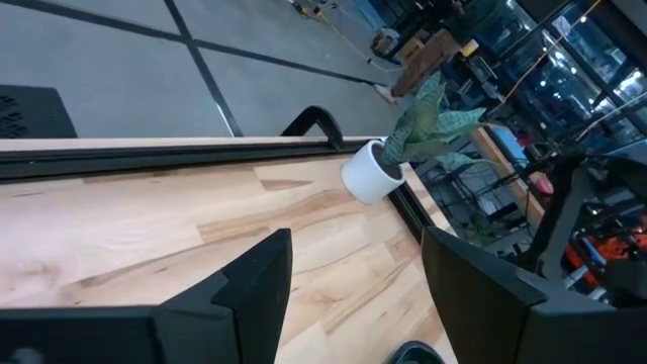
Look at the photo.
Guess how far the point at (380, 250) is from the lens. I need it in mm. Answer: 563 mm.
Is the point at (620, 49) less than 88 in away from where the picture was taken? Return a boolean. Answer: False
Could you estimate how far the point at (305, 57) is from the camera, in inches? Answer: 123.6 in.
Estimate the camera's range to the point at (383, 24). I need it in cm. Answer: 518.5 cm.
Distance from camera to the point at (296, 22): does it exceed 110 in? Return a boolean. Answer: True
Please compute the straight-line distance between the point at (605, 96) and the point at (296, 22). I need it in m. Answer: 3.685 m.
